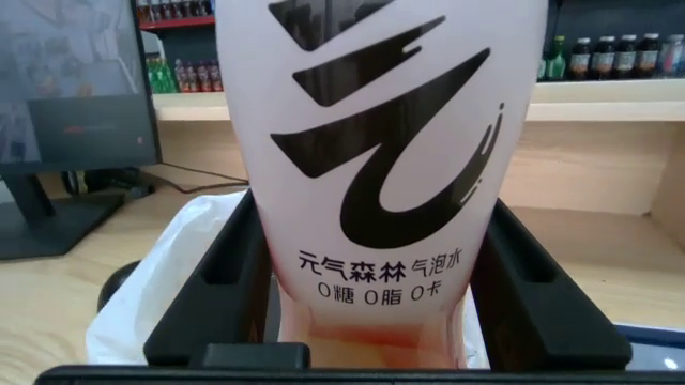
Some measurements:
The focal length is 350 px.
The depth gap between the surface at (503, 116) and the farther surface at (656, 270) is 12.3 in.
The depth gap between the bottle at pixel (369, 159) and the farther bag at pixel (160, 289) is 7.5 in.
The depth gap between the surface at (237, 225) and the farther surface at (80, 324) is 10.8 in.
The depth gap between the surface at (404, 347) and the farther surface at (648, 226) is 14.1 in.
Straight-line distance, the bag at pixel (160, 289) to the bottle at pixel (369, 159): 9.7 in.
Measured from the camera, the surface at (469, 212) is 2.9 in away.
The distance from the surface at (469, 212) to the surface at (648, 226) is 20.8 in.
